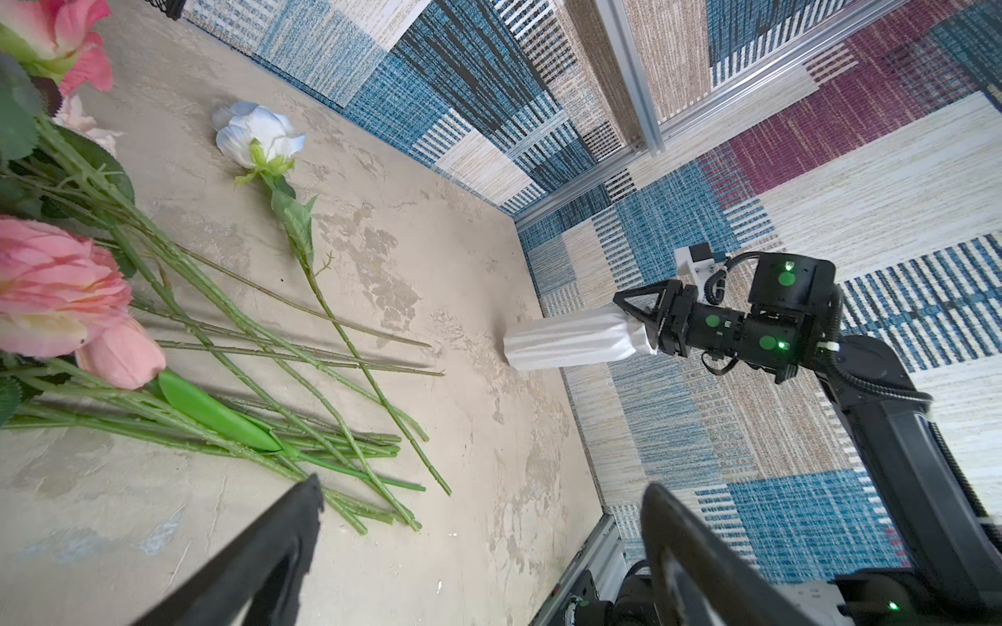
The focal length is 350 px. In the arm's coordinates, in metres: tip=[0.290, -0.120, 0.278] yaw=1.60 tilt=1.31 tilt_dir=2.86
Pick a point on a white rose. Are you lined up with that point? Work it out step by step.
White rose: pixel (255, 133)
Going straight down, the gripper lands at: (157, 574)
Gap right in the picture ≈ -0.095 m (measured in the arm's xy plane; from this camera angle, the point appears right of the landing spot)
Gap up in the picture ≈ 0.318 m
Picture right, in the arm's axes = (cos(yaw), sin(yaw)) = (cos(1.60), sin(1.60)) = (-0.029, 1.000)
Picture up, in the arm's axes = (-sin(yaw), cos(yaw)) = (-1.000, -0.029)
Move = gap right * picture right + gap up * picture up = -0.095 * (-0.029, 1.000) + 0.318 * (-1.000, -0.029) = (-0.315, -0.104) m
New position = tip + move = (0.290, -0.120) + (-0.315, -0.104) = (-0.025, -0.224) m
Length of the move = sqrt((-0.315)^2 + (-0.104)^2) = 0.332 m
Lined up (within 0.02 m)? 0.332 >= 0.02, so no
